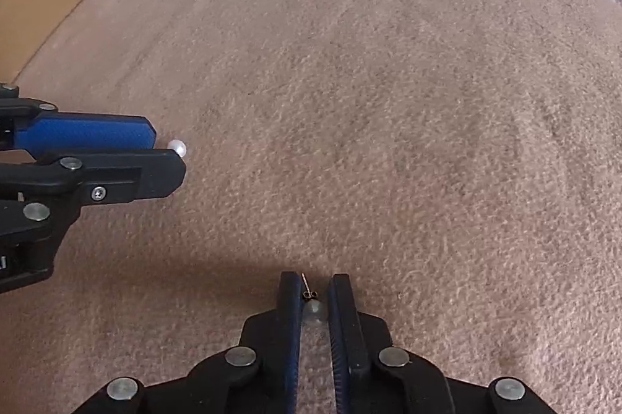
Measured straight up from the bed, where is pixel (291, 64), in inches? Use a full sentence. Pixel (291, 64) is 0.0 inches above the bed.
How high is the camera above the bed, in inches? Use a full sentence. The camera is 5.0 inches above the bed.
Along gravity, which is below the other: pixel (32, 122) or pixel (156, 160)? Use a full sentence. Of pixel (32, 122) and pixel (156, 160), pixel (156, 160) is lower.
